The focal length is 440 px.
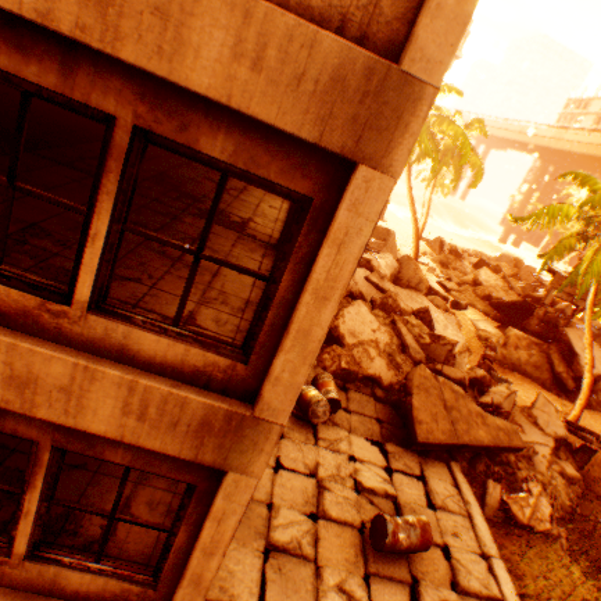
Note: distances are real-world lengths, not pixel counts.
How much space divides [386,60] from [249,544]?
22.0 ft

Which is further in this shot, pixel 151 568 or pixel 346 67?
pixel 151 568

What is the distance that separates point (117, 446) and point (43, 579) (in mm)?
1998

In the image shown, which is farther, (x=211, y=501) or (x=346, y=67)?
(x=211, y=501)

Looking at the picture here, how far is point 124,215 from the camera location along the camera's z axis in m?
3.54

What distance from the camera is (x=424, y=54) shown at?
2.83m

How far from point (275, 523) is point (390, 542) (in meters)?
1.85

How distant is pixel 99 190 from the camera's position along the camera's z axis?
11.2ft

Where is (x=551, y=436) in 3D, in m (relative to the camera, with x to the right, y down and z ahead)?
(7.88, 4.22, 13.37)

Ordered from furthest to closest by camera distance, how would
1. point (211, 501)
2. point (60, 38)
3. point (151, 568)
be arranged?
point (151, 568) > point (211, 501) > point (60, 38)

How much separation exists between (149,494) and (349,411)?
554 centimetres

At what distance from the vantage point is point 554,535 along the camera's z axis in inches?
382

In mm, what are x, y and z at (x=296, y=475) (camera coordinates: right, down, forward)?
(-29, 3214, 8409)

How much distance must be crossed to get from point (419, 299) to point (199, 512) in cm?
1550

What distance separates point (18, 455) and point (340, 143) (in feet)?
20.3

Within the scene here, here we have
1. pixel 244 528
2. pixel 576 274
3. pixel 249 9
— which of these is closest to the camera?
pixel 249 9

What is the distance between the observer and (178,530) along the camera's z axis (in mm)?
4844

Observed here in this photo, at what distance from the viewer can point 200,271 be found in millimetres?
6426

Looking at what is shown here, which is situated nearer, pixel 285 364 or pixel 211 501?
pixel 285 364

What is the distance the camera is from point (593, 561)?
10.7 metres

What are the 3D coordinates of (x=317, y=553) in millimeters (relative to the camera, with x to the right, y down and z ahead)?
(302, 3924, 7117)

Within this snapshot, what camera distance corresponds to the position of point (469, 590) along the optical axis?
7.35m

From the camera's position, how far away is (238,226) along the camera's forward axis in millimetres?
8946
